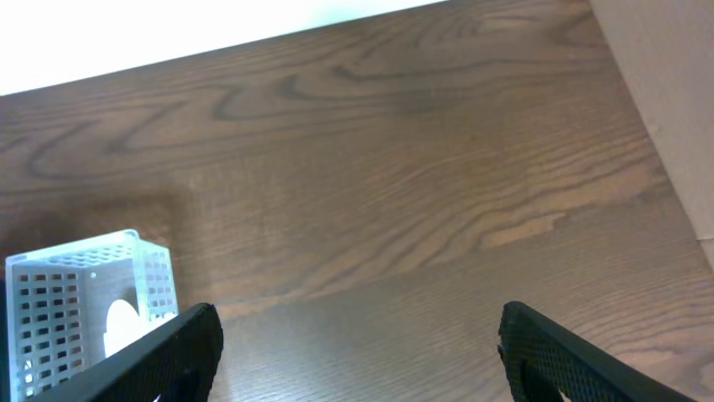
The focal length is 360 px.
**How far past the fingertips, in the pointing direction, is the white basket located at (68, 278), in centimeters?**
25.6

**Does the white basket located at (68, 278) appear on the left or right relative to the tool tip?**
left

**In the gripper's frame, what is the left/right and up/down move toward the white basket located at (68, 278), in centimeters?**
32.3 to the left / 17.7 down

